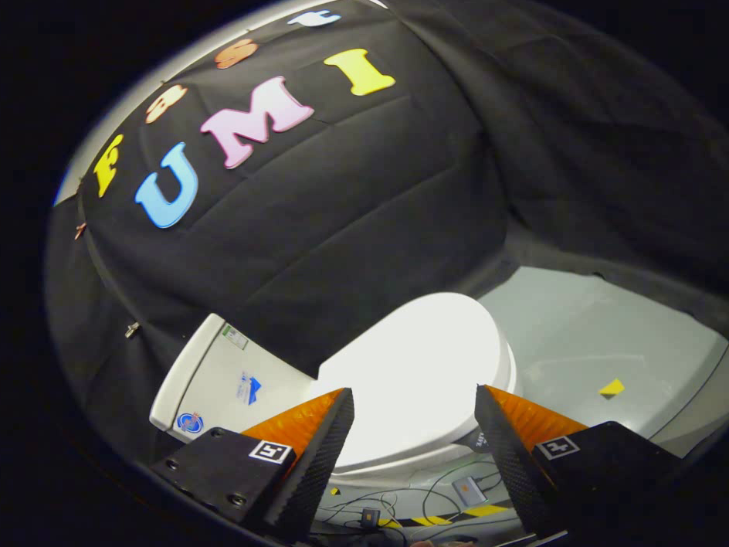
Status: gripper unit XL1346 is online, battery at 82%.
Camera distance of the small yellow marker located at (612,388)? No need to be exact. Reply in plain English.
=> About 34 cm.
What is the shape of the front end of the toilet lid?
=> The front end of the toilet lid is rounded.
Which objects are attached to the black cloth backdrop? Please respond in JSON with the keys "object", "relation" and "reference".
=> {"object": "colourful letters", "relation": "on", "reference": "black cloth backdrop"}
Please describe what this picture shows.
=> The picture is a wide-angle view past two gripper fingers towards a white toilet with its lid closed, set before a black cloth backdrop decorated with colourful letters.
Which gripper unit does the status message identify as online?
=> The gripper unit identified as online is XL1346.
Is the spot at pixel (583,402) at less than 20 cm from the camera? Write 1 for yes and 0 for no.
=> 0
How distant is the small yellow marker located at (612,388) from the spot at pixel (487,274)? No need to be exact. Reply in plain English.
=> About 77 cm apart.
